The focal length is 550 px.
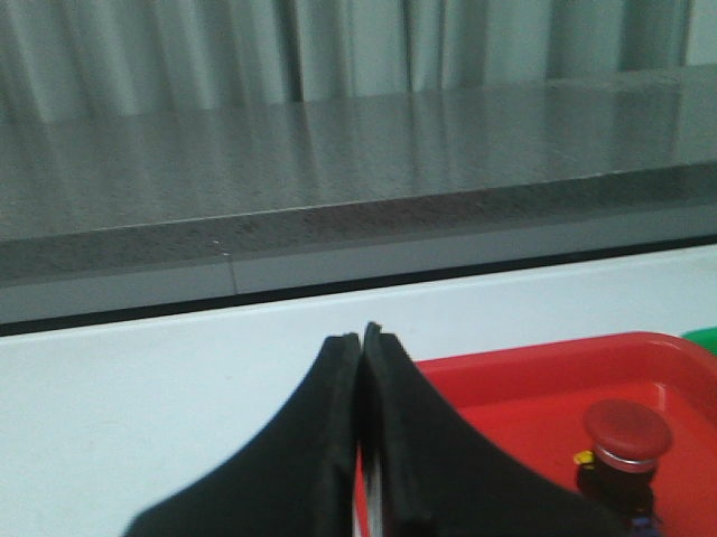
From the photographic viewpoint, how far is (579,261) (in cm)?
59.8

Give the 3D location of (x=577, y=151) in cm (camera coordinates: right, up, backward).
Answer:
(24.9, 10.5, -63.1)

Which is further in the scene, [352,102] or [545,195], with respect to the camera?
[352,102]

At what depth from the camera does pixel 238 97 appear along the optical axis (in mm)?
1099

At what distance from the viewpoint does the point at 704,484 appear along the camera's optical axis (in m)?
0.317

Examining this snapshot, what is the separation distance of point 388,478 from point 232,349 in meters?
0.434

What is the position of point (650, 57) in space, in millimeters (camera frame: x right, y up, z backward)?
(617, 395, -1175)

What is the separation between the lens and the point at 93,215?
1.788 feet

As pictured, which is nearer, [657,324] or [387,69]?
[657,324]

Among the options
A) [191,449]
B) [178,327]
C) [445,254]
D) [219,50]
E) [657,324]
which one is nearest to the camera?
[191,449]

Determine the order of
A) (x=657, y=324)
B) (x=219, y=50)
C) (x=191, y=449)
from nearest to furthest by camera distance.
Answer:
(x=191, y=449) → (x=657, y=324) → (x=219, y=50)

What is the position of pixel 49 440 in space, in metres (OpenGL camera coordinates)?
(-0.222, -0.141, -0.398)

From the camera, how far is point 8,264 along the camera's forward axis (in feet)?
1.667

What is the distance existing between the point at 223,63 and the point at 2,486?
866 millimetres

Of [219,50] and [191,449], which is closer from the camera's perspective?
[191,449]

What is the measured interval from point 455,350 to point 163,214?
30.5 cm

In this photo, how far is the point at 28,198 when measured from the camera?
24.14 inches

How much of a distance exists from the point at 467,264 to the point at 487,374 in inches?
8.03

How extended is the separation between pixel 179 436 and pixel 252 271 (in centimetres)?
19.6

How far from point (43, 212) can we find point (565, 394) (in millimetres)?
518

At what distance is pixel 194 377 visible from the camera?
0.455m

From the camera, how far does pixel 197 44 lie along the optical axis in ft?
3.320

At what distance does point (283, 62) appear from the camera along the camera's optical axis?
3.456 feet
